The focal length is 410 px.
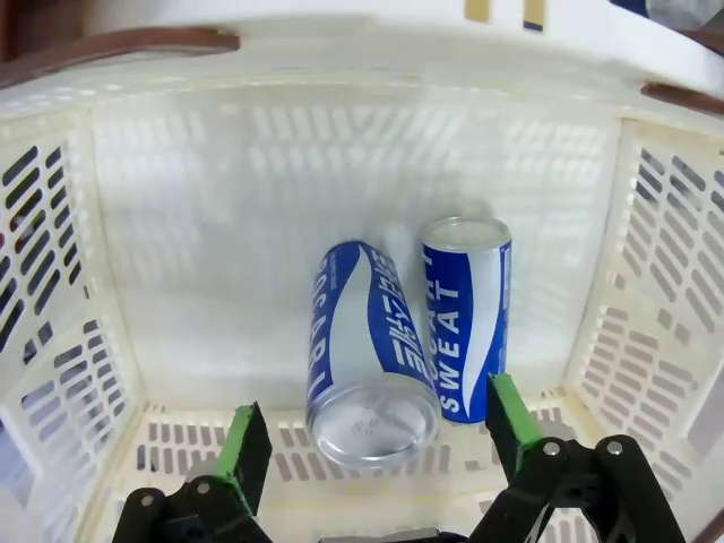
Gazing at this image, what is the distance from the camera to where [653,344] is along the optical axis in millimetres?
225

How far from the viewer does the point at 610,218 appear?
259 mm

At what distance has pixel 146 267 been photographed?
0.24m

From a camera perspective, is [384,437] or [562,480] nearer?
[562,480]

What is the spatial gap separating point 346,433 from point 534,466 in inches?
2.98

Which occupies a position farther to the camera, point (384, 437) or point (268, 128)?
point (268, 128)

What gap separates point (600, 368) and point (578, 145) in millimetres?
175

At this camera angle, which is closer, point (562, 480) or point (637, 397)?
point (562, 480)

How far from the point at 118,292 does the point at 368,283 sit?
0.17 metres

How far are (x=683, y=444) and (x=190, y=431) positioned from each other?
33.6 cm

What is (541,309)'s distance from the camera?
0.29 metres

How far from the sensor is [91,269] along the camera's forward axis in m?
0.22

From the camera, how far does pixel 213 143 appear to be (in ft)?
0.70

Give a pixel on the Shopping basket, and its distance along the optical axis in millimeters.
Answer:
[341,191], 236 millimeters

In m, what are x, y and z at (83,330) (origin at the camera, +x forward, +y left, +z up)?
(0.217, 0.170, -0.032)

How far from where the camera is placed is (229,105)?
204mm

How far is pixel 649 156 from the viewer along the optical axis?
215mm

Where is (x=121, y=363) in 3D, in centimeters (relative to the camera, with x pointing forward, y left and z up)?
(25.5, 16.5, -5.9)
